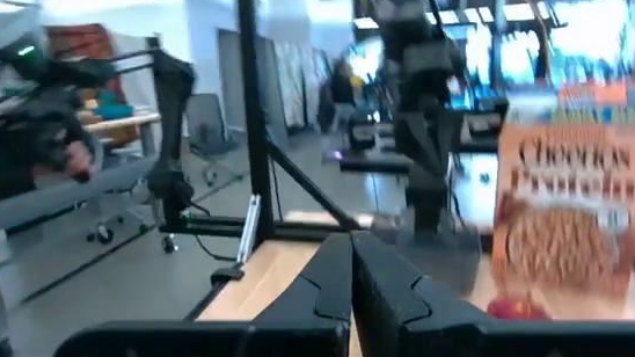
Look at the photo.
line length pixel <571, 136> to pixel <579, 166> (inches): 1.9
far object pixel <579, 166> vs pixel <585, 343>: pixel <579, 166>
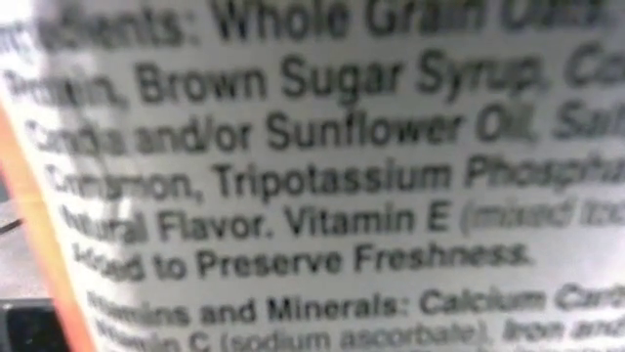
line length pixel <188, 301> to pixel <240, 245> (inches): 0.4
